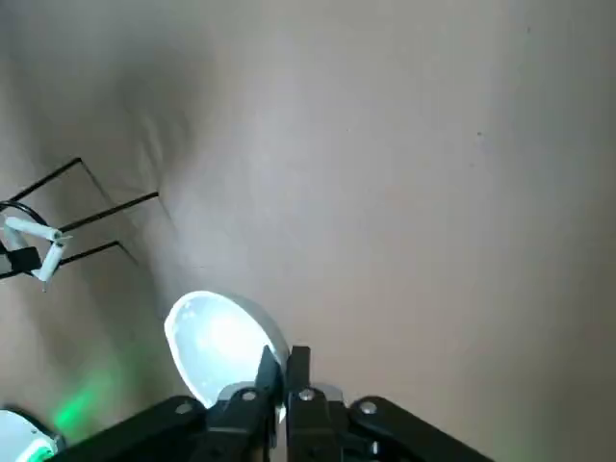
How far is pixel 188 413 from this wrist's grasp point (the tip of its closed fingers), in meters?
0.061

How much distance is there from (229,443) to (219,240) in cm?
37.6

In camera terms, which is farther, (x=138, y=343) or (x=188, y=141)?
(x=138, y=343)

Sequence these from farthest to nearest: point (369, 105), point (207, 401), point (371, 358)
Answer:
point (371, 358) > point (369, 105) > point (207, 401)

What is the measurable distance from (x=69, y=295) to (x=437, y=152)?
0.568m

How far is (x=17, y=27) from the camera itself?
40.3 centimetres

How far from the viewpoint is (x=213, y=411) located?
10.9 cm

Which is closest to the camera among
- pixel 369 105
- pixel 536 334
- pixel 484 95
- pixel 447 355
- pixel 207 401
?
pixel 207 401

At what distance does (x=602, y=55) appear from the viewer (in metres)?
0.274

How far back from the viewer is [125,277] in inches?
20.45

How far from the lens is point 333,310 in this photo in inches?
17.34

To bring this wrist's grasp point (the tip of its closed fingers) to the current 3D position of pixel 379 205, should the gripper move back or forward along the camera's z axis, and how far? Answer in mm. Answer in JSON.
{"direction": "forward", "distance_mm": 215}

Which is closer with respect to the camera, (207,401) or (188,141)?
(207,401)

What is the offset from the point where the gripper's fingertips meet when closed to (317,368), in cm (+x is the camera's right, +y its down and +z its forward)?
(1.9, 12.3, 33.2)

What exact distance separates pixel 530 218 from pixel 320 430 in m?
0.324

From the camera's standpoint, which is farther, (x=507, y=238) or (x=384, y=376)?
(x=384, y=376)

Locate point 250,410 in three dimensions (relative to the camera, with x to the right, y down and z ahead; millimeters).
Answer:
(-16, 48, 101)

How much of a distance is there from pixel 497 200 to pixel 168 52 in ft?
1.132

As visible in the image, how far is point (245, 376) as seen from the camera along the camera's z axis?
0.190 m

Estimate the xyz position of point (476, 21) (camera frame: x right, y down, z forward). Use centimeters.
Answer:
(13.0, -16.3, 28.6)

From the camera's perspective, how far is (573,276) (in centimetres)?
34.7

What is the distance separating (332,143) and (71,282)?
459 millimetres

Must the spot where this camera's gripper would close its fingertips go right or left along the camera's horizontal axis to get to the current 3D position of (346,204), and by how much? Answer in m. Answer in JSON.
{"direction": "right", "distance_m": 0.047}

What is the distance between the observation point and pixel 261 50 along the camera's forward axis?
1.116 ft

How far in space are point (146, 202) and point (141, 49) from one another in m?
0.171

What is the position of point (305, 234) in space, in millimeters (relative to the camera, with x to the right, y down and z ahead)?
(-4, 2, 408)

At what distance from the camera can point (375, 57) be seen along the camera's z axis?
31.6cm
